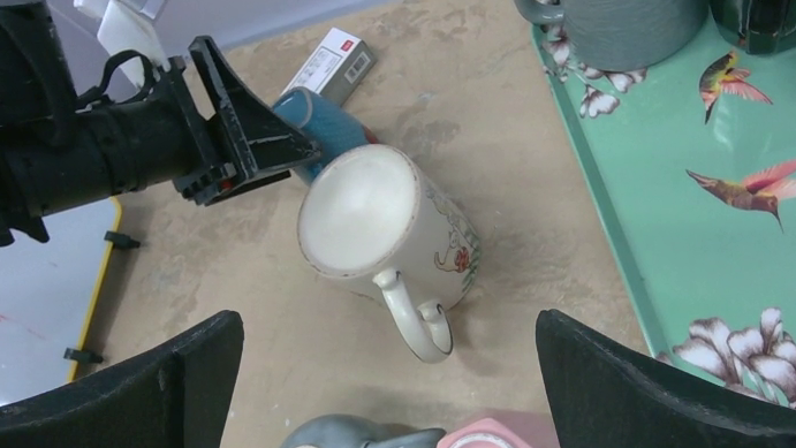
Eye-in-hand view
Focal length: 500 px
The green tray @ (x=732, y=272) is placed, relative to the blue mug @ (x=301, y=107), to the right in this shot.
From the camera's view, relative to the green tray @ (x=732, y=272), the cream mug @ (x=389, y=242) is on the left.
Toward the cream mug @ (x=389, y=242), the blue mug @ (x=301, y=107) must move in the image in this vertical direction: down.
